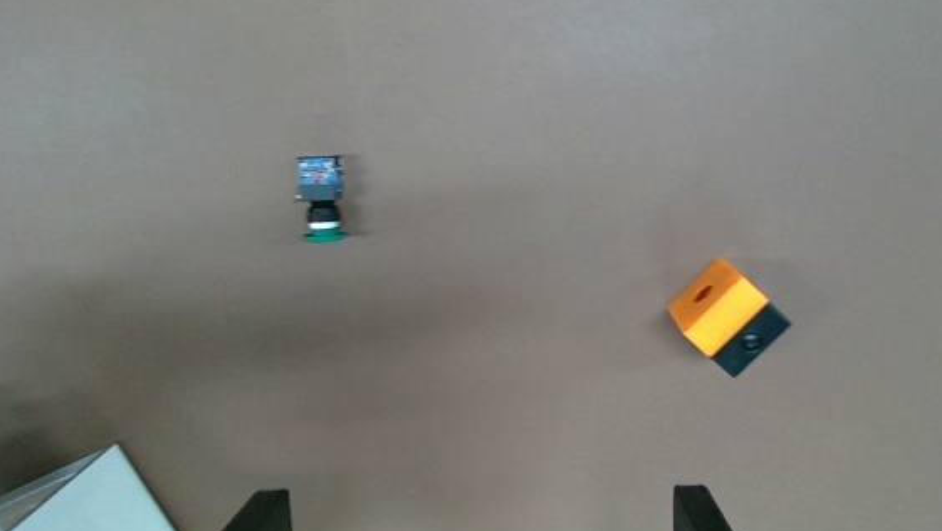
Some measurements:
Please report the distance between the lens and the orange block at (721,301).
56.3 centimetres
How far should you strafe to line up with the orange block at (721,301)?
18.3 centimetres to the right
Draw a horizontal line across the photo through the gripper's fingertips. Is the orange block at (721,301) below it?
no
